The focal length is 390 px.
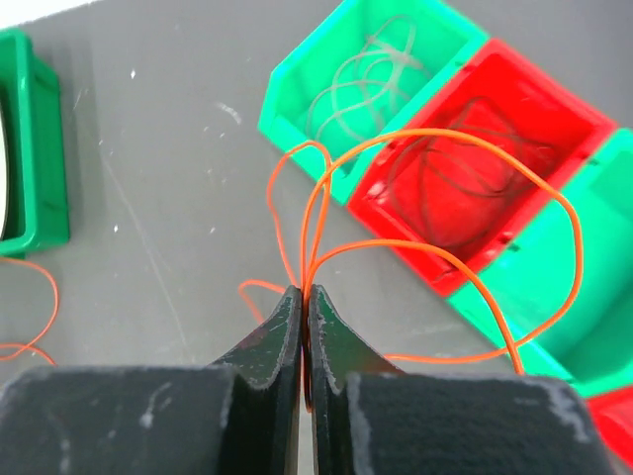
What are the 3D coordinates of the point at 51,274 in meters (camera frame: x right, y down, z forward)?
(-0.296, 0.038, 0.429)

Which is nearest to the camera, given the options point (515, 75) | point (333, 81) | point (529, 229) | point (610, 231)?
point (529, 229)

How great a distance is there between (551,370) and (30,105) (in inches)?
21.59

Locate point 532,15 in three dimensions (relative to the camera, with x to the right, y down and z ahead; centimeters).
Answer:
(22.5, -23.5, 39.9)

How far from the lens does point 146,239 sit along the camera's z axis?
41.9cm

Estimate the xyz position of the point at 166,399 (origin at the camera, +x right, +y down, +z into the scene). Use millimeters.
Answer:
(-12, 13, 32)

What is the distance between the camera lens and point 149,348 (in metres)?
0.40

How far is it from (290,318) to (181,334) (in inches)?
12.83

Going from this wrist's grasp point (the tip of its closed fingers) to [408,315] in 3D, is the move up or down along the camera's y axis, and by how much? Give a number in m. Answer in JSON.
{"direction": "down", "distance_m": 0.050}

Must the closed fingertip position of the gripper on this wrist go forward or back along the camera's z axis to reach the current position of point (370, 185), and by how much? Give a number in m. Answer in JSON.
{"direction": "forward", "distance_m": 0.185}

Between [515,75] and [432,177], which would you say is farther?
[432,177]

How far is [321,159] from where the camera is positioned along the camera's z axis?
14.14 inches

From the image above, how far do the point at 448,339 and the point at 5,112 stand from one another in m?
0.56

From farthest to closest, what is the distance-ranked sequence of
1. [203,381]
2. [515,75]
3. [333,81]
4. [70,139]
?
[70,139] → [333,81] → [515,75] → [203,381]

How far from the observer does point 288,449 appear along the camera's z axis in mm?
60

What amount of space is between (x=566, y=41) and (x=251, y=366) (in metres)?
0.47

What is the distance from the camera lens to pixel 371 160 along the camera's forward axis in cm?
31.9

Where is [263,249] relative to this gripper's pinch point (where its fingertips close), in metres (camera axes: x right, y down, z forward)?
(-0.050, -0.011, 0.248)

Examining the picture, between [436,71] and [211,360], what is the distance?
0.37 m

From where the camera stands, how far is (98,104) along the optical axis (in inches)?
18.05

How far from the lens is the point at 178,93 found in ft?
1.46

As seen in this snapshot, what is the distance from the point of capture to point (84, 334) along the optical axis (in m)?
0.41

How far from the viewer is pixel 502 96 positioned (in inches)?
13.59

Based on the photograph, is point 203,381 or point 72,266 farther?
point 72,266

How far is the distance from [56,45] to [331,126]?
37.4 centimetres

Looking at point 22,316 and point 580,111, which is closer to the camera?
point 580,111

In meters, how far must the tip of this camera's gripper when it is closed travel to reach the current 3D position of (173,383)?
0.12
